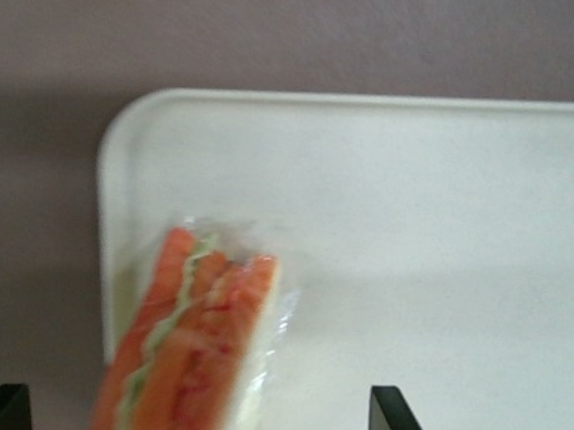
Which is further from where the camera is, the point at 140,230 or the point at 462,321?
the point at 462,321

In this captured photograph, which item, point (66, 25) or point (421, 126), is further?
point (421, 126)

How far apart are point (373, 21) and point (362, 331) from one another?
0.139 meters

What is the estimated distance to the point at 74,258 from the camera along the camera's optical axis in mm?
252

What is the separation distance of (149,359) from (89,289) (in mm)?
76

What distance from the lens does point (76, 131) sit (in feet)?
0.781

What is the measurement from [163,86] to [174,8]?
0.104 feet

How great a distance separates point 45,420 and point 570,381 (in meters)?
0.258

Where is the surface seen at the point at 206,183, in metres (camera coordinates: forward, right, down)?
(0.248, -0.035, -0.014)

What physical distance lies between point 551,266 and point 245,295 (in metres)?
0.149

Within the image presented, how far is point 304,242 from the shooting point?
0.853ft

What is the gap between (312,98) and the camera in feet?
0.797

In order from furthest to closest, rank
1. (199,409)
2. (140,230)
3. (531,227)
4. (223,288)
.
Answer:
(531,227), (140,230), (223,288), (199,409)

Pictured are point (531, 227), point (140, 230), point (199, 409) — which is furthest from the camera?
point (531, 227)

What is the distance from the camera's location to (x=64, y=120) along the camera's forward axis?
23.6 centimetres

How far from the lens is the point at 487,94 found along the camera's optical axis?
0.253 m

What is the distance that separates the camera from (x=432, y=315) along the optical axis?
10.87 inches

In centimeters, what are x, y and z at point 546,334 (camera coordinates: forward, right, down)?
(28.5, 12.4, 5.7)

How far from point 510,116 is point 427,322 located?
101 millimetres

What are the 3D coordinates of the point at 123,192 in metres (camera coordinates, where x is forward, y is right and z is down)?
(0.245, -0.071, -0.010)

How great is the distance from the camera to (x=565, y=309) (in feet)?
0.928

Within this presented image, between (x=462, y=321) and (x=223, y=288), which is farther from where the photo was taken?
(x=462, y=321)

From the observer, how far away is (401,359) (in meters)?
0.280
